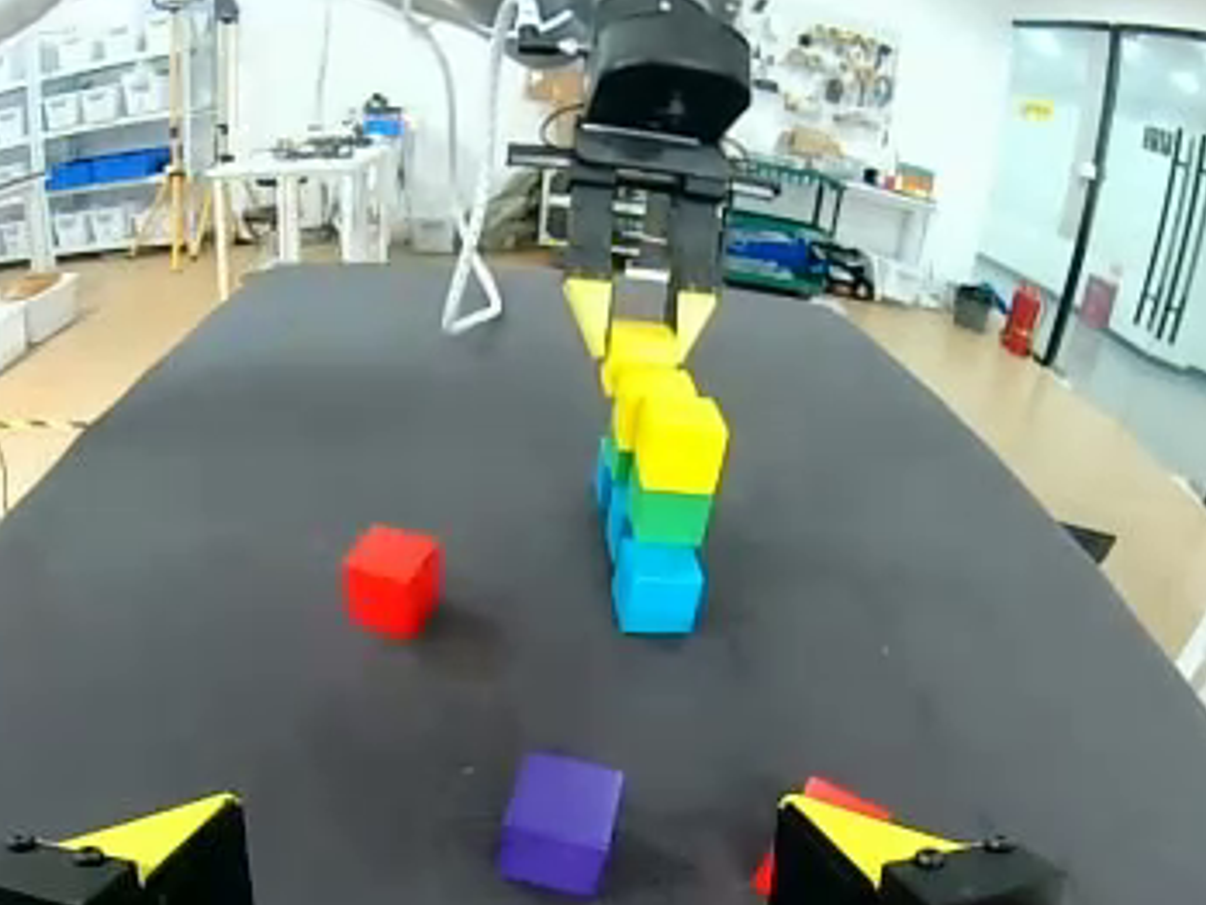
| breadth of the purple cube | 0.030m |
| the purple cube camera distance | 0.190m |
